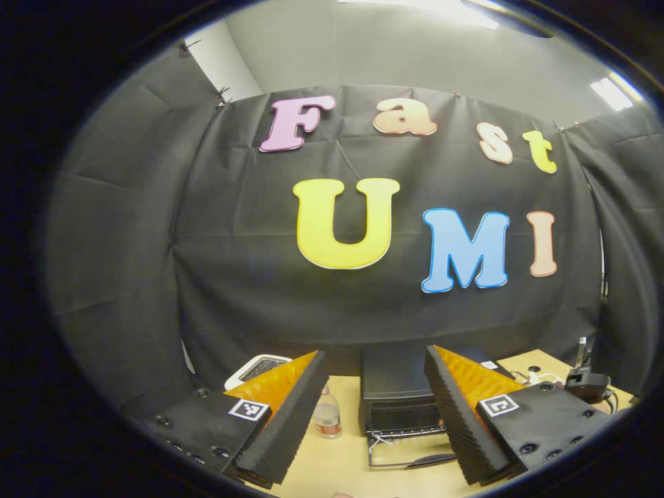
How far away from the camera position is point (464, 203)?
0.636 meters

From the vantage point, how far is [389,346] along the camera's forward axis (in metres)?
0.637

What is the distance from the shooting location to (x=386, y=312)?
2.118 ft

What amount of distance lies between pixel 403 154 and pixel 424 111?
0.285m

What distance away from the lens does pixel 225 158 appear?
0.746 metres

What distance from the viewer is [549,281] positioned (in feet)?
1.864

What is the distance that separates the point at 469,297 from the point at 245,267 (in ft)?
2.460

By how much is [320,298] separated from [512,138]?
1.103m

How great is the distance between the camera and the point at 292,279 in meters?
0.679

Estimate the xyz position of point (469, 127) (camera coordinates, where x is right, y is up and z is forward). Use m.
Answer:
(0.532, 0.579, 0.642)

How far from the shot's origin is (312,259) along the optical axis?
0.675m

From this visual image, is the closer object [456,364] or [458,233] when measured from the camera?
[456,364]

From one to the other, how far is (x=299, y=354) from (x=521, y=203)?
1049 mm

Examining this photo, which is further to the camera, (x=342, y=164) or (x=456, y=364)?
(x=342, y=164)

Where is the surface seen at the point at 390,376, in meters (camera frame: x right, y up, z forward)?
(0.113, -0.313, 0.390)

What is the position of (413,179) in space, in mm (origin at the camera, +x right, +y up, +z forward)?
(262, 264, 659)

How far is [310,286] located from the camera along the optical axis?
2.205 ft

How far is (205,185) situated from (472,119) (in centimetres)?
113.2

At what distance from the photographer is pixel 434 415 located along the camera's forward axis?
34.3 cm

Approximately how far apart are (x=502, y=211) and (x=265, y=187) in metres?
0.855
